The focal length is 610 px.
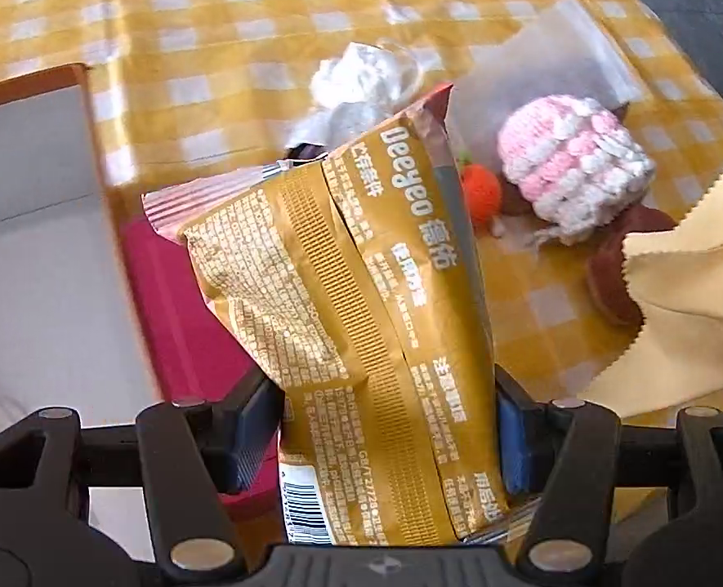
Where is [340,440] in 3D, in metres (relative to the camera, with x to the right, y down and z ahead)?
(-0.005, 0.031, 0.127)

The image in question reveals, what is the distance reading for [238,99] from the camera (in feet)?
1.362

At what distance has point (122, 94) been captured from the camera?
39.5 centimetres

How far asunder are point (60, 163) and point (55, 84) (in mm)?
62

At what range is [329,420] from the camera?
127 millimetres

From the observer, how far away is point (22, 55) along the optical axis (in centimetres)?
40.1

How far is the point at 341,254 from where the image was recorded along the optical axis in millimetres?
124

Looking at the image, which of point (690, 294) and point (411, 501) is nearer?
point (411, 501)

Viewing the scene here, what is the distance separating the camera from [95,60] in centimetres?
40.6

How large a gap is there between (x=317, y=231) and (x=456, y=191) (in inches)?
1.20

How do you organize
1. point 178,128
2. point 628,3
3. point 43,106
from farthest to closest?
point 628,3 > point 178,128 > point 43,106

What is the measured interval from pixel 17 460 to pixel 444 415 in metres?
0.080

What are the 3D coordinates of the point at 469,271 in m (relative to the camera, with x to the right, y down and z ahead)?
(0.022, -0.004, 0.123)

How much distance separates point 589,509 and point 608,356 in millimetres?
337

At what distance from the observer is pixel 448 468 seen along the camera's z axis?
4.81 inches

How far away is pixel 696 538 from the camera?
6.2 centimetres

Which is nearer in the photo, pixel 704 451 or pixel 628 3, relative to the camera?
pixel 704 451

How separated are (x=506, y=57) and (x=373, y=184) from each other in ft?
1.098

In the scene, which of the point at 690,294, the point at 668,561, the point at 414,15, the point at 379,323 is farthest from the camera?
the point at 414,15

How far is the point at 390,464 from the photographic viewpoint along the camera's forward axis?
0.125 metres

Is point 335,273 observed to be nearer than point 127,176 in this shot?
Yes

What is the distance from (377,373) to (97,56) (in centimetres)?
40.0

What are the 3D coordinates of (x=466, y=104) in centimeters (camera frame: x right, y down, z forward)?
(7.4, -13.3, 41.3)
